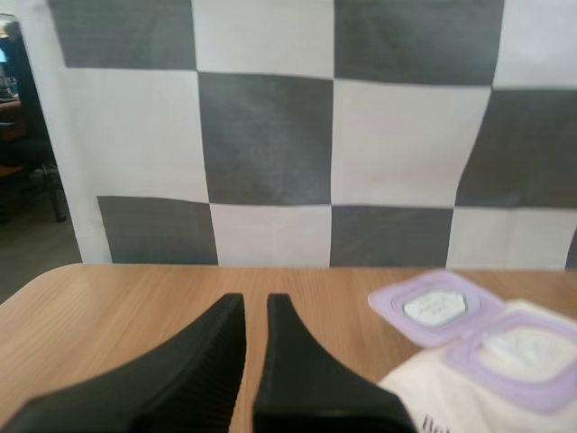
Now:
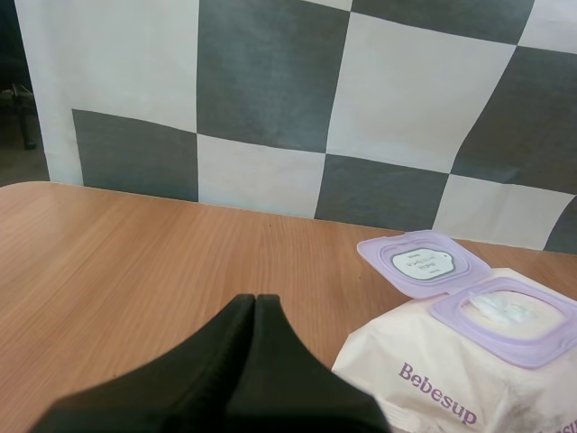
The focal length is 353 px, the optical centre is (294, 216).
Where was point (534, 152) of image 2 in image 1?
[532, 177]
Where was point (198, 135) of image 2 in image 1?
[211, 205]
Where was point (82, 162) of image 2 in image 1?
[109, 242]
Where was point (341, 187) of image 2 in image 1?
[350, 233]
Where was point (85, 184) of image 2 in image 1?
[113, 261]
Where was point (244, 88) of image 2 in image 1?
[247, 158]
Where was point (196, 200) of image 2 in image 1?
[216, 264]
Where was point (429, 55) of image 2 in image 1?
[412, 106]
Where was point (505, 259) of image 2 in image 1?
[525, 284]
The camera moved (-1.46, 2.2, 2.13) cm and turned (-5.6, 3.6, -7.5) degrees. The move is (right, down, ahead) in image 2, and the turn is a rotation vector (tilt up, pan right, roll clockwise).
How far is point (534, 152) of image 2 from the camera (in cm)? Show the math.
Match in image 1: (532, 177)
Lens distortion: small
With the camera's turn undone = (532, 177) rotated by (5.6, -3.6, 7.5) degrees = (509, 173)
Disparity in x = 509 − 534 = -25 px
Pixels from centre = 509 − 294 = 215 px
Depth = (focal length × move right − pixels from centre × move ahead) ÷ disparity = (353 × (-1.46) − 215 × 2.13) ÷ (-25) = (-515.38 − 457.95) ÷ (-25) = -973.33 ÷ (-25) = 38.9 cm
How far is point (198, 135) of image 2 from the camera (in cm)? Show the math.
Match in image 1: (211, 205)
Lens distortion: small
With the camera's turn undone = (211, 205) rotated by (5.6, -3.6, 7.5) degrees = (191, 157)
Disparity in y = 157 − 135 = 22 px
Pixels from centre = 157 − 216 = -59 px
Depth = (focal length × move down − pixels from centre × move ahead) ÷ disparity = (353 × 2.2 − (-59) × 2.13) ÷ 22 = (776.6 − (-125.67)) ÷ 22 = 902.27 ÷ 22 = 41.0 cm
